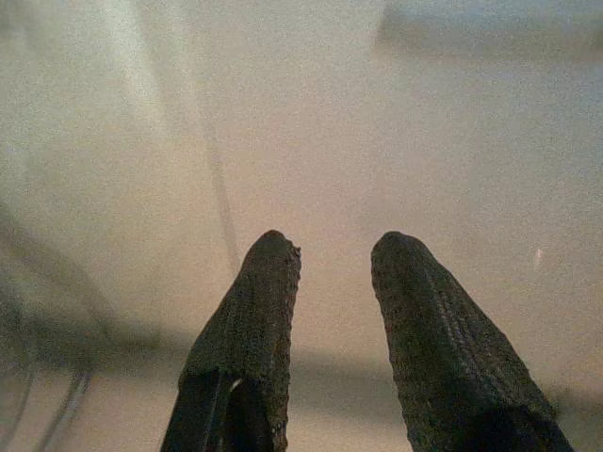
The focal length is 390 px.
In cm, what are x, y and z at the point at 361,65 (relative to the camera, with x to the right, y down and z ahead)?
(5.3, -14.9, 34.9)

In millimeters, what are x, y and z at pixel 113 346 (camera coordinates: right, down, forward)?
(-462, 289, 923)

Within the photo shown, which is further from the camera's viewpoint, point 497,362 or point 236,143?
point 236,143

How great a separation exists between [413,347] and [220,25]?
0.361 m

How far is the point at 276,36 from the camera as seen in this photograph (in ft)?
1.134

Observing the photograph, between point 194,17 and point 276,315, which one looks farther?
point 194,17

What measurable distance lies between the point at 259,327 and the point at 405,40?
0.330 meters

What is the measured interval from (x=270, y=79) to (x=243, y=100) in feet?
0.129

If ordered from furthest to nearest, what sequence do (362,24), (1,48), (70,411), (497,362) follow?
(70,411)
(1,48)
(362,24)
(497,362)

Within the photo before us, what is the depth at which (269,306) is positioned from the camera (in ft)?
0.232

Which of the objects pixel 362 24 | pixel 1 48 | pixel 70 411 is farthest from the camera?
pixel 70 411

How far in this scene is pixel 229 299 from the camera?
73 millimetres

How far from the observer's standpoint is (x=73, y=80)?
0.421 m

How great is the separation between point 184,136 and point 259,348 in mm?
420

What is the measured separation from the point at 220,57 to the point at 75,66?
169 mm

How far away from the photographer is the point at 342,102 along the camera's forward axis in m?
0.376

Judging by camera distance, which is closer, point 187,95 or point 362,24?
point 362,24

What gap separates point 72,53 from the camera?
15.72 inches

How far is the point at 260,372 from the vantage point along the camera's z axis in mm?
60

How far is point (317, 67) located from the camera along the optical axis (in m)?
0.358

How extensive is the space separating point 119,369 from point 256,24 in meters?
0.843

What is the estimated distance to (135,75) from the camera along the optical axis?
403 millimetres

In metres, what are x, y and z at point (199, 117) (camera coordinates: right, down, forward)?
(-0.116, -0.122, 0.421)
